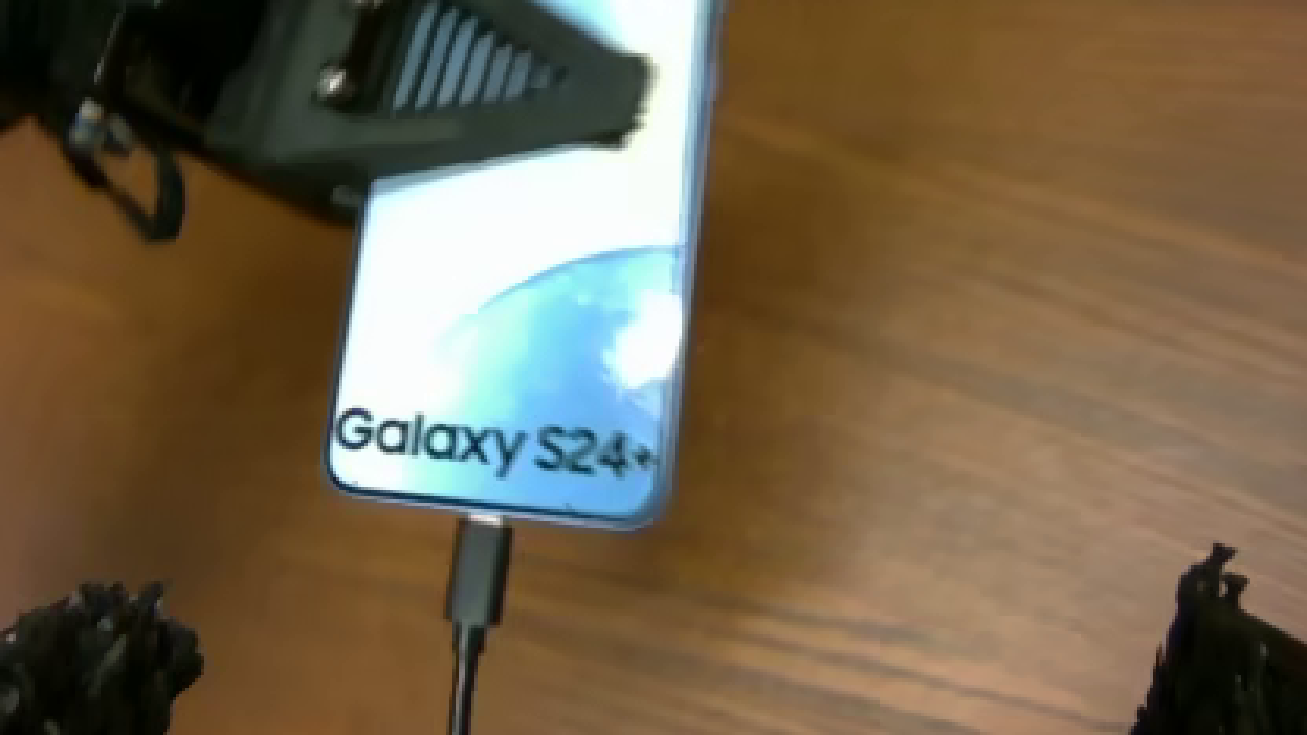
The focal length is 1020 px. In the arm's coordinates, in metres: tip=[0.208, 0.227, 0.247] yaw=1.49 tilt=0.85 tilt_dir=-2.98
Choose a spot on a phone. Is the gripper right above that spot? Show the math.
Phone: pixel (523, 290)
Going straight down, the gripper lands at: (885, 681)
Error right in the image: about -0.056 m
Error up in the image: about 0.074 m
Image right, in the arm's axes = (cos(yaw), sin(yaw)) = (cos(1.49), sin(1.49)) = (0.081, 0.997)
Image up, in the arm's axes = (-sin(yaw), cos(yaw)) = (-0.997, 0.081)
Move = error right * image right + error up * image up = -0.056 * (0.081, 0.997) + 0.074 * (-0.997, 0.081) = (-0.078, -0.050) m
Target = tip + move = (0.208, 0.227) + (-0.078, -0.050) = (0.130, 0.177) m
Distance to move = sqrt((-0.078)^2 + (-0.050)^2) = 0.093 m
Lined up (within 0.02 m)? 0.093 >= 0.02, so no
